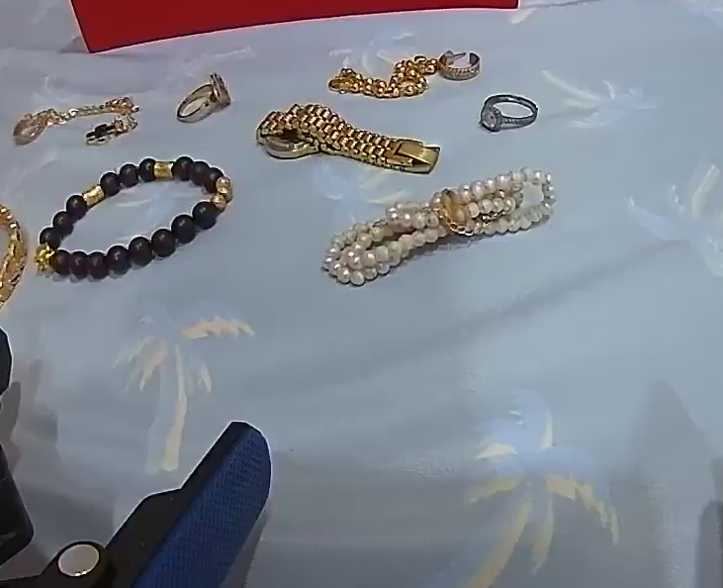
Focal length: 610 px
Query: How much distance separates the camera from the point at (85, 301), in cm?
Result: Approximately 18.5 cm.
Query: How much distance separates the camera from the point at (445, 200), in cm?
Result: Approximately 17.2 cm.
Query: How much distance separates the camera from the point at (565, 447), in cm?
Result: Approximately 13.2 cm.
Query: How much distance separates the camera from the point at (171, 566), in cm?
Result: Approximately 8.1 cm.
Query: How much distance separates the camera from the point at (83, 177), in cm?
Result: Approximately 22.9 cm.
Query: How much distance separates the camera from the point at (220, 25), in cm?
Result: Approximately 29.3 cm.
